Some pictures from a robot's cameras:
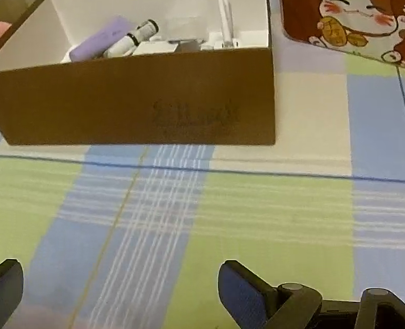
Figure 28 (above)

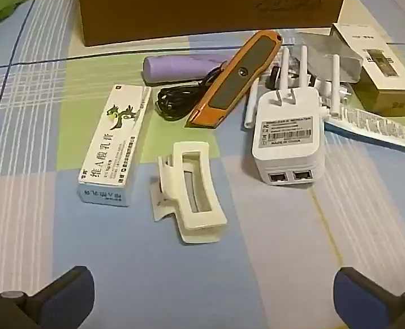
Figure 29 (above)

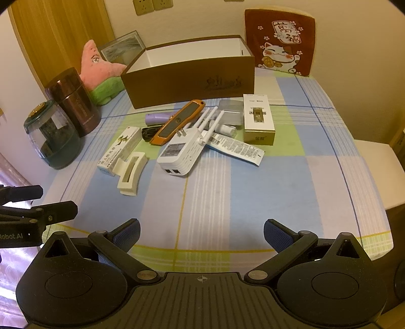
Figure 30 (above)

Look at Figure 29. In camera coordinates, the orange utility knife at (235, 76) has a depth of 0.407 m.
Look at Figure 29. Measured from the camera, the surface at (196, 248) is 0.315 m away.
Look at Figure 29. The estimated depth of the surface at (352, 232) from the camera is 0.335 m.
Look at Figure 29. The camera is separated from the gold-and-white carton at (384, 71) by 0.430 m.
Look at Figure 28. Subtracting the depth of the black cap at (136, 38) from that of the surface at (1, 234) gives -0.146 m.
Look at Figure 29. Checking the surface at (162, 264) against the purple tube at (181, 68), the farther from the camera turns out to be the purple tube at (181, 68).
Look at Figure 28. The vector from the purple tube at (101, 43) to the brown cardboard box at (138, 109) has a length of 0.200 m.
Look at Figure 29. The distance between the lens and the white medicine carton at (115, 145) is 0.341 m.
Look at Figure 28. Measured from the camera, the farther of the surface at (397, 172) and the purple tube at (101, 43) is the purple tube at (101, 43).
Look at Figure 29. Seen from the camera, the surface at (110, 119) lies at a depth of 0.361 m.
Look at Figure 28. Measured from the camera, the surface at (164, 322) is 0.292 m away.
